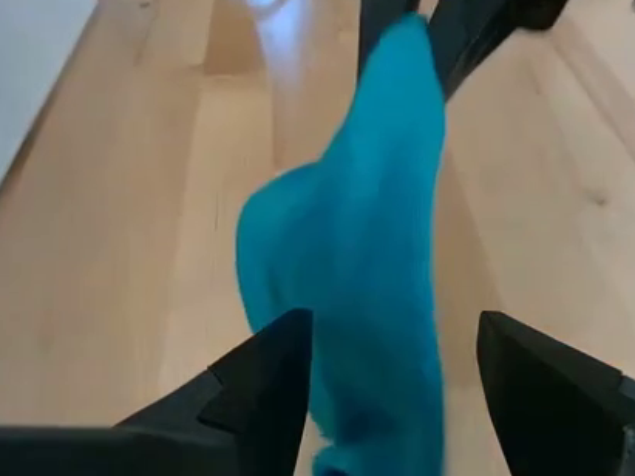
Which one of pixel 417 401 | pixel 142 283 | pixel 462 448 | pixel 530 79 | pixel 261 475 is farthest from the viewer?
pixel 530 79

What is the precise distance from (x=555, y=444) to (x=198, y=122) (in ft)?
0.973

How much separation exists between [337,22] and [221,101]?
131mm

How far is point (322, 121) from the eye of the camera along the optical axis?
312 mm

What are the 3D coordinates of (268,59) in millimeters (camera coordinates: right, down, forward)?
(-36, -132, 373)

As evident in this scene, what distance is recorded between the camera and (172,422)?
0.198ft

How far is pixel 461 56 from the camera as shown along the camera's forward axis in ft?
0.434

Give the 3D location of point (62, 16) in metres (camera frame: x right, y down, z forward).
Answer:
(-0.183, -0.160, 0.367)

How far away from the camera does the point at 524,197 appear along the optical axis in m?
0.259

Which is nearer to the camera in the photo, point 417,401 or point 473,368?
point 417,401

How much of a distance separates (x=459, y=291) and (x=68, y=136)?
0.257m

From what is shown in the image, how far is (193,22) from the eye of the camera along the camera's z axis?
0.427m

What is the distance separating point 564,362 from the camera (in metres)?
0.074

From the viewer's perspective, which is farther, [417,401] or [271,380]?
[417,401]

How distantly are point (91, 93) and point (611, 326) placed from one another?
347 mm

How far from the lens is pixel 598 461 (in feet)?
0.193

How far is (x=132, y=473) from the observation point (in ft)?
0.120

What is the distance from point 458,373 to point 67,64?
1.182 feet

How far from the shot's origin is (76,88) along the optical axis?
361mm

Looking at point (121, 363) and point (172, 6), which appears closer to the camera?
point (121, 363)

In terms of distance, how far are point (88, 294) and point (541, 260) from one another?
0.208 meters

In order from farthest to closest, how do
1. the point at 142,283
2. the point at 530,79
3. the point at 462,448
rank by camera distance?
the point at 530,79
the point at 142,283
the point at 462,448

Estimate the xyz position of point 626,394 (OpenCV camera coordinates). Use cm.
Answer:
(4.1, 2.1, 6.4)
